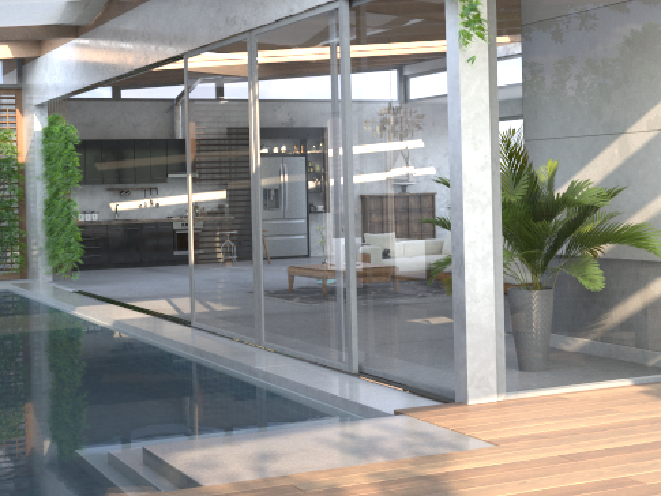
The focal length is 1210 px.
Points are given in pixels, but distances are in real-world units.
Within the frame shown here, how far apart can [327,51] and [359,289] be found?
70.5 inches

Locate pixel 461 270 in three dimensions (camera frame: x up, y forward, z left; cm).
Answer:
(-14, 737, -80)

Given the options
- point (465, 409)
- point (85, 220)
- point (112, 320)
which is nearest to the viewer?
point (465, 409)

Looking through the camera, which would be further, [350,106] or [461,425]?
[350,106]

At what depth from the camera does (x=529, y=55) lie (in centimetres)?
755

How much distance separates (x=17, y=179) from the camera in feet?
63.4

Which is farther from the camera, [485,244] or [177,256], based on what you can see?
[177,256]

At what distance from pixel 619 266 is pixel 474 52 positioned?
1.75m

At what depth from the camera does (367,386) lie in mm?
8326

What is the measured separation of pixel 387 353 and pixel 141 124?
14397mm

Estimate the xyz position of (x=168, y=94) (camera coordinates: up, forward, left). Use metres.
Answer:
(2.84, 22.31, 3.01)

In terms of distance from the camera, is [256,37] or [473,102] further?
[256,37]

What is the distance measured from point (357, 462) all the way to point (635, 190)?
308 centimetres

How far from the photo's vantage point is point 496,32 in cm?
744

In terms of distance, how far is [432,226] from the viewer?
785 centimetres

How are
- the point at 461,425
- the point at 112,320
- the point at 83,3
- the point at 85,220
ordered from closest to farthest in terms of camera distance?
the point at 461,425 → the point at 112,320 → the point at 83,3 → the point at 85,220

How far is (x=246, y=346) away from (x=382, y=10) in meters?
3.51

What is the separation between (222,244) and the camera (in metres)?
11.2

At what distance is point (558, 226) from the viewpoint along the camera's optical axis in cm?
769

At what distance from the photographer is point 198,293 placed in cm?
1192

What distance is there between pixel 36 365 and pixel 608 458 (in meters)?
5.72

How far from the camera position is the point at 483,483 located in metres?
5.47

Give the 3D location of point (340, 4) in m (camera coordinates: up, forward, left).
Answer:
(1.77, 8.73, -0.07)
